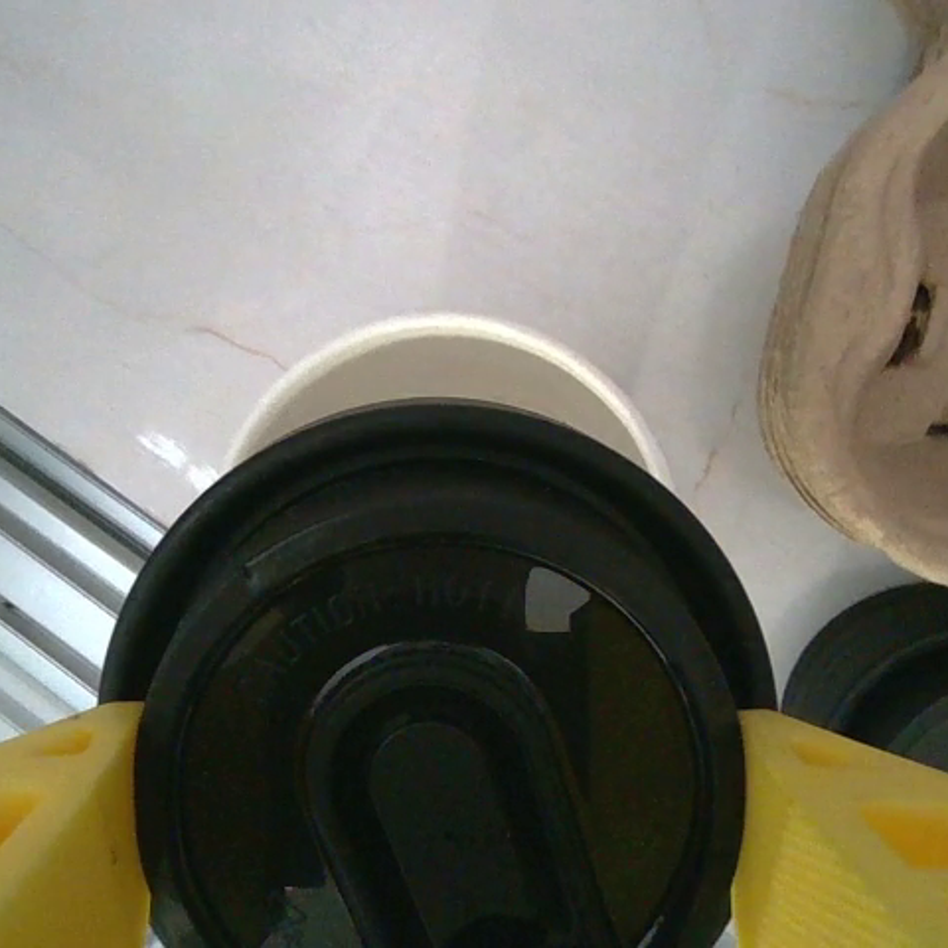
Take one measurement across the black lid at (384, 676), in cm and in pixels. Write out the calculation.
Physical span ≈ 8.1 cm
Edges: (105, 676), (769, 676)
Span in the image = 769 - 105 = 664 px
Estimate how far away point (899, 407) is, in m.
0.184
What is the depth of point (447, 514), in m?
0.082
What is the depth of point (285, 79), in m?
0.248
